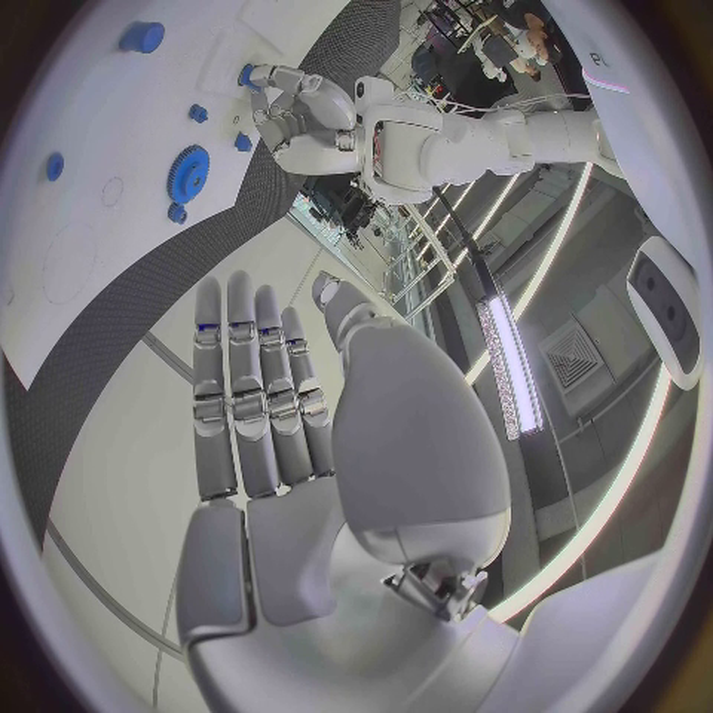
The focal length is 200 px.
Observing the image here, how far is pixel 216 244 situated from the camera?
0.346m

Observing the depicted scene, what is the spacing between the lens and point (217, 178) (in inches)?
8.43

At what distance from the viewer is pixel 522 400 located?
16.48 inches

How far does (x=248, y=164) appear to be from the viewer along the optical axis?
258 millimetres

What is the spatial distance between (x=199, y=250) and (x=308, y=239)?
112.5cm

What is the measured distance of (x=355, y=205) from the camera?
169.8cm

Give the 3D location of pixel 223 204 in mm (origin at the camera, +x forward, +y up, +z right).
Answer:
(274, 217, -222)

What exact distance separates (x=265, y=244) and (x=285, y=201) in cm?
70.0

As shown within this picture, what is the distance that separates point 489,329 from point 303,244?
121.3 cm

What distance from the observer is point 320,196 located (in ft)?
5.237

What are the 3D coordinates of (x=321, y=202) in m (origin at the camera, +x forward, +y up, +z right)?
(1.643, 1.149, -0.256)

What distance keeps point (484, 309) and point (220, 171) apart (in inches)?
28.15

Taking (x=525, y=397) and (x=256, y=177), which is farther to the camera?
(x=525, y=397)

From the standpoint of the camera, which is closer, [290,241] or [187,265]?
[187,265]

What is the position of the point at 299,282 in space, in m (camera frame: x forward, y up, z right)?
(1.276, 0.395, -0.332)

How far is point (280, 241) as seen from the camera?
47.76 inches

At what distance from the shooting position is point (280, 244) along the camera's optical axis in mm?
1212

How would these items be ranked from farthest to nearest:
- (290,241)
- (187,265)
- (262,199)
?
(290,241)
(262,199)
(187,265)

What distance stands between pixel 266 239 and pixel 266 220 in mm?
745

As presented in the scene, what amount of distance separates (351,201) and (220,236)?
5.401ft

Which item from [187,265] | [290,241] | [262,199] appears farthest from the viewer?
[290,241]

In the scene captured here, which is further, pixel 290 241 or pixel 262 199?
pixel 290 241

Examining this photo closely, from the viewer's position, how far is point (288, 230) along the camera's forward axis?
1245 millimetres
